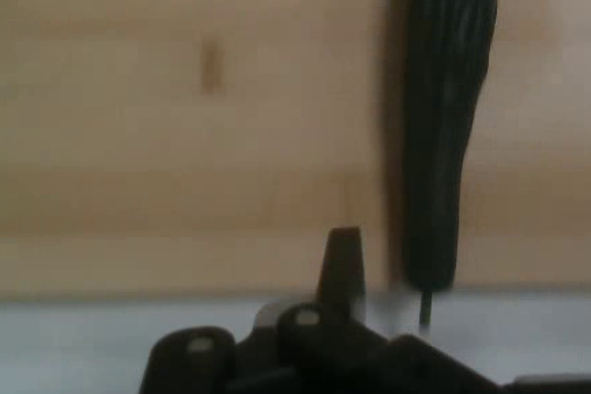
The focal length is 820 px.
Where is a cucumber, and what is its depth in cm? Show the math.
Position in the image: (454, 40)
Opposite edges: (404, 48), (489, 53)
Span in the image = sqrt((489 - 404)^2 + (53 - 48)^2) = 85 px
Physical span: about 3.2 cm
Distance = focal length * physical span / span in the image = 820 * 3.2 / 85 = 30.9 cm
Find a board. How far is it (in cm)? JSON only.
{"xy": [158, 52], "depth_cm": 30.9}
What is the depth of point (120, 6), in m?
0.311
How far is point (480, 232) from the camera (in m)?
0.311
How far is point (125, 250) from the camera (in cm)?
29.4
